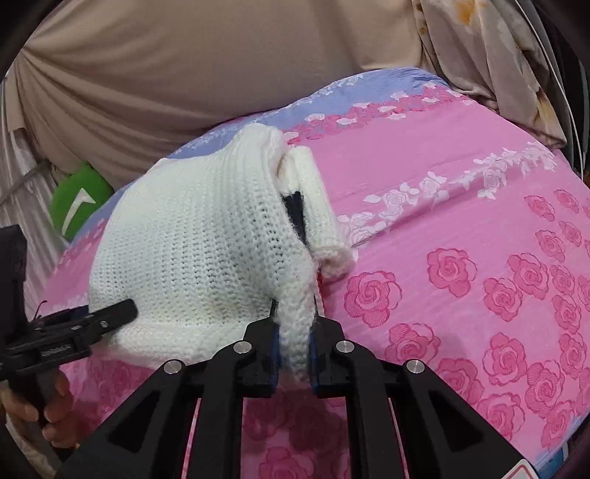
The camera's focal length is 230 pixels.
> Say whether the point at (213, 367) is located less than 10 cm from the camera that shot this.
yes
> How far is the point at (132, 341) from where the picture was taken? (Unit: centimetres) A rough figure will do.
That's 12 cm.
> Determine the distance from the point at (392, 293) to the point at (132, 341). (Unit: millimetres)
The distance is about 183 mm.
